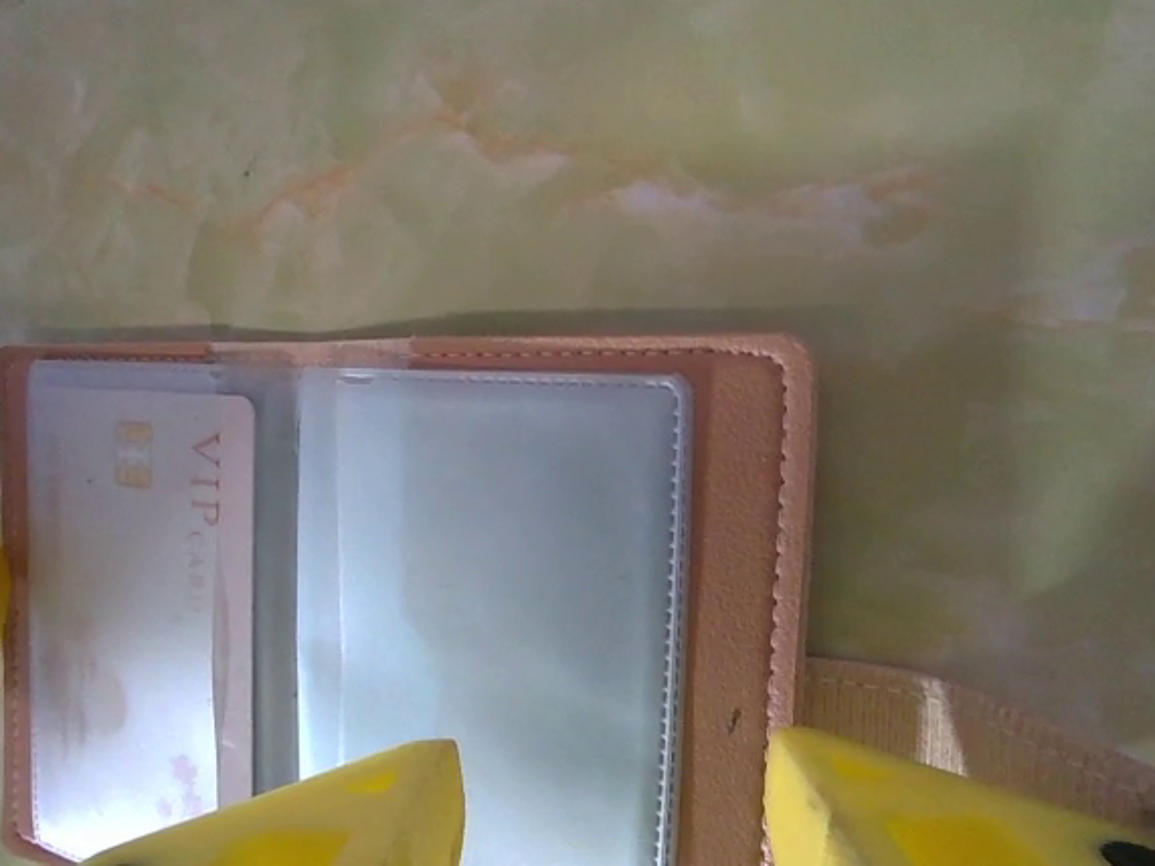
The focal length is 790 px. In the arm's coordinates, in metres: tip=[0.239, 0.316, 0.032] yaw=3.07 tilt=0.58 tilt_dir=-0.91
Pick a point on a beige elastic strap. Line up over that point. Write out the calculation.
Beige elastic strap: pixel (923, 719)
Spot straight below the gripper: (665, 722)
Error right in the image ≈ 0.034 m
Error up in the image ≈ 0.002 m
Image right, in the arm's axes = (cos(yaw), sin(yaw)) = (cos(3.07), sin(3.07)) = (-0.997, 0.072)
Image up, in the arm's axes = (-sin(yaw), cos(yaw)) = (-0.072, -0.997)
Move = error right · image right + error up · image up = 0.034 · (-0.997, 0.072) + 0.002 · (-0.072, -0.997) = (-0.034, 0.000) m
Goal = tip + move = (0.239, 0.316) + (-0.034, 0.000) = (0.205, 0.316) m
Distance to move = √((-0.034)² + 0.000²) = 0.034 m
Lined up to begin with (within 0.02 m)? 0.034 ≥ 0.02, so no
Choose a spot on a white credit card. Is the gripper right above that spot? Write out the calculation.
White credit card: pixel (140, 472)
Spot straight below the gripper: (665, 722)
Error right in the image ≈ -0.099 m
Error up in the image ≈ 0.036 m
Image right, in the arm's axes = (cos(yaw), sin(yaw)) = (cos(3.07), sin(3.07)) = (-0.997, 0.072)
Image up, in the arm's axes = (-sin(yaw), cos(yaw)) = (-0.072, -0.997)
Move = error right · image right + error up · image up = -0.099 · (-0.997, 0.072) + 0.036 · (-0.072, -0.997) = (0.096, -0.043) m
Goal = tip + move = (0.239, 0.316) + (0.096, -0.043) = (0.335, 0.273) m
Distance to move = √(0.096² + (-0.043)²) = 0.105 m
Lined up (within 0.02 m)? 0.105 ≥ 0.02, so no
